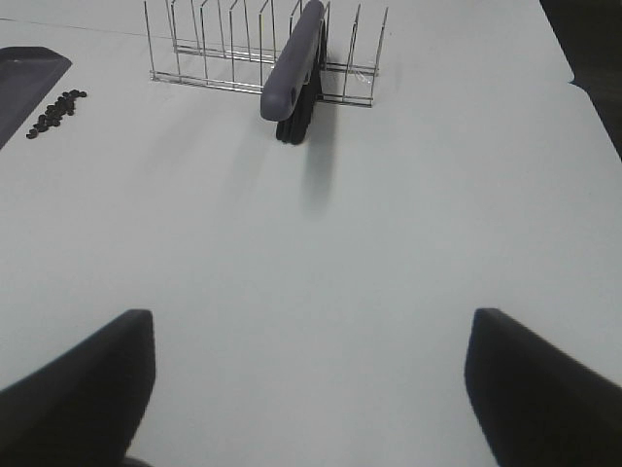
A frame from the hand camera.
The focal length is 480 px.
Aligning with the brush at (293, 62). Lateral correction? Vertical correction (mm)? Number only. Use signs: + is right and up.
(-8, +44)
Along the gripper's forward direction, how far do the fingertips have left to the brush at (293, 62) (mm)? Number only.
374
